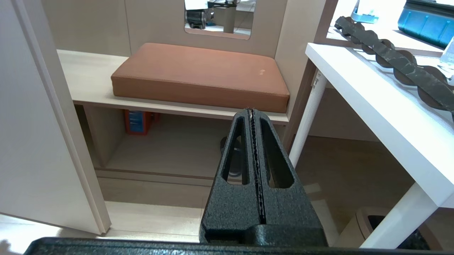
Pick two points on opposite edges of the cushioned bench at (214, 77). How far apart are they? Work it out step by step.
True size ≈ 66.8 cm
Endpoints: (118, 67), (286, 85)
Apparent size = √((286 - 118)² + (85 - 67)²) = 169 px
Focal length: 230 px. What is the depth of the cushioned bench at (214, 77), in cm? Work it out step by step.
Depth = focal length × true size / apparent size = 230 × 66.8 / 169 = 90.9 cm
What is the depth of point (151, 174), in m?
1.075
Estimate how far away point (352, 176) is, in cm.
126.0
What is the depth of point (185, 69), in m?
0.935
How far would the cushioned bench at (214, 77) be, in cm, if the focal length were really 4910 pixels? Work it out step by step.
Depth = focal length × true size / apparent size = 4910 × 66.8 / 169 = 1940.8 cm
